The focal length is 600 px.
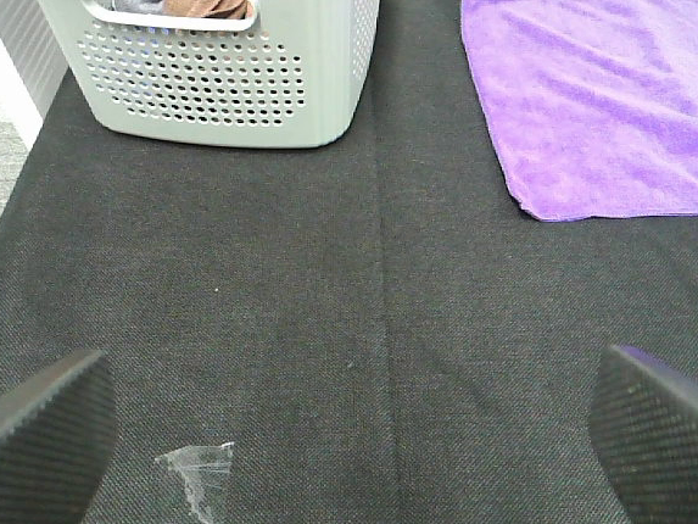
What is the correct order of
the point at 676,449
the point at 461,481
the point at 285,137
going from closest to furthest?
the point at 676,449 < the point at 461,481 < the point at 285,137

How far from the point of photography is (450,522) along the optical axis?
1.058 ft

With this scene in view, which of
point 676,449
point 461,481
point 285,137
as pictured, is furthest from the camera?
point 285,137

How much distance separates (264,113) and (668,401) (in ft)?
1.277

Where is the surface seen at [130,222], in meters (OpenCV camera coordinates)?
(-0.160, -0.029, 0.444)

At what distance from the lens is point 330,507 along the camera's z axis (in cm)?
32.7

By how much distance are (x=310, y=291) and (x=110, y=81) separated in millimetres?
209

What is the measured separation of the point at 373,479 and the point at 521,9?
1.619ft

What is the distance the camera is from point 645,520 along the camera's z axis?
0.348 feet

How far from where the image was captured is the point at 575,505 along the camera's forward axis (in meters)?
0.328

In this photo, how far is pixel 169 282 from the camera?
0.413 m

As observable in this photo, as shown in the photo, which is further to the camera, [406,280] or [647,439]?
[406,280]

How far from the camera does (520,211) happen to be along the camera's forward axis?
450mm

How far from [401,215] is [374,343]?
0.359 ft

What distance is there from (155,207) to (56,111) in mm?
153

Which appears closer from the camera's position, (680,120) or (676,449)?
(676,449)

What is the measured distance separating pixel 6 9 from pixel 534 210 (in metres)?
0.432

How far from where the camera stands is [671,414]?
0.097 meters

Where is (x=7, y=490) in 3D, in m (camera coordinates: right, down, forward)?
(-0.048, 0.032, 0.088)

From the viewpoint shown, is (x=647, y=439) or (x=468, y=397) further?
(x=468, y=397)

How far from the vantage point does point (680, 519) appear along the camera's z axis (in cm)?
9.6

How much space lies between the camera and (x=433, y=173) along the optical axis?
473 mm

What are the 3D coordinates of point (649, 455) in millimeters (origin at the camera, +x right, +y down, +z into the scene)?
(50, 32, 103)
